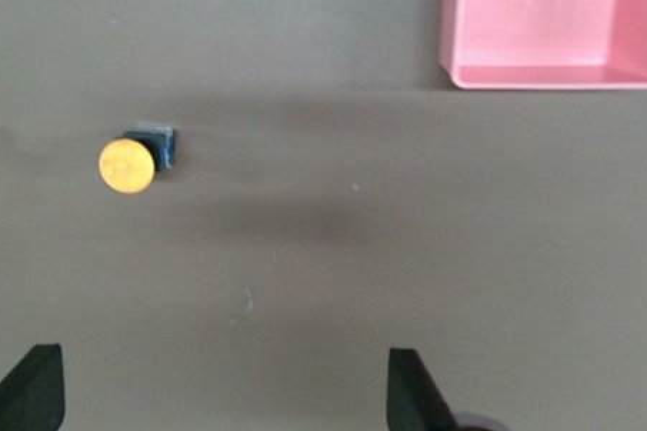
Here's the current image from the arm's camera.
Which one is less far from the gripper tips: the pink bin at (566, 16) or the yellow button at (132, 163)? Answer: the yellow button
